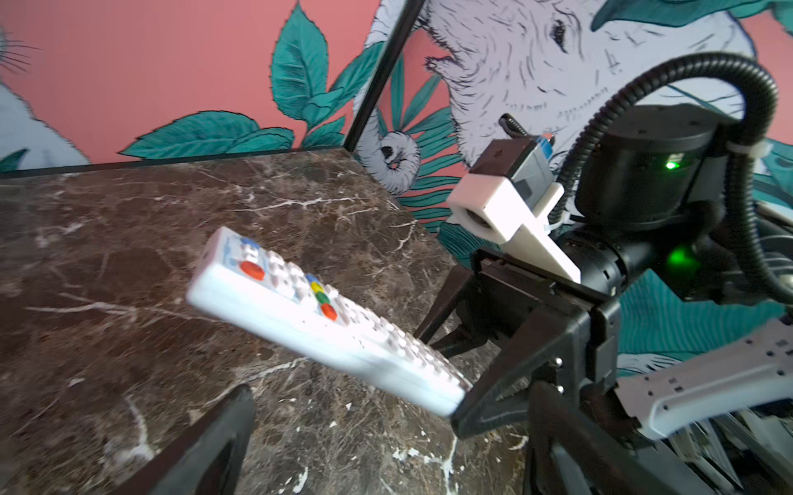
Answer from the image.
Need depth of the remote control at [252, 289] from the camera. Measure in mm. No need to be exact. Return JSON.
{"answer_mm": 89}

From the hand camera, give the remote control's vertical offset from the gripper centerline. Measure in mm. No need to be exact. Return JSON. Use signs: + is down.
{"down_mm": -34}

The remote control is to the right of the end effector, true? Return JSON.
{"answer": false}

